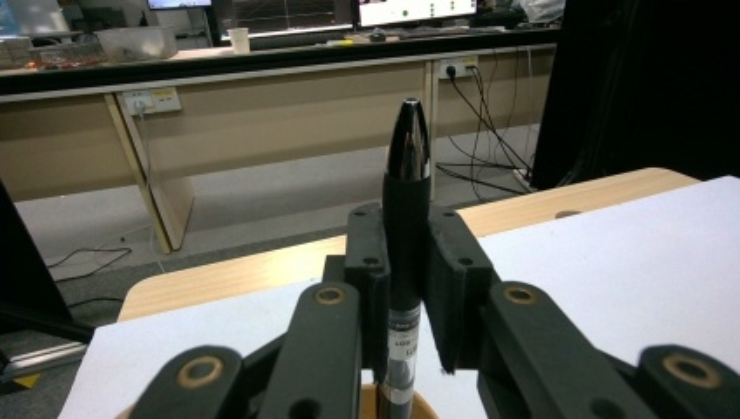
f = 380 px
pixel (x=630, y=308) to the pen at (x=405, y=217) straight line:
338 mm
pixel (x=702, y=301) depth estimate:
337 mm
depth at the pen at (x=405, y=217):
96 mm
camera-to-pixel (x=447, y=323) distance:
79 mm
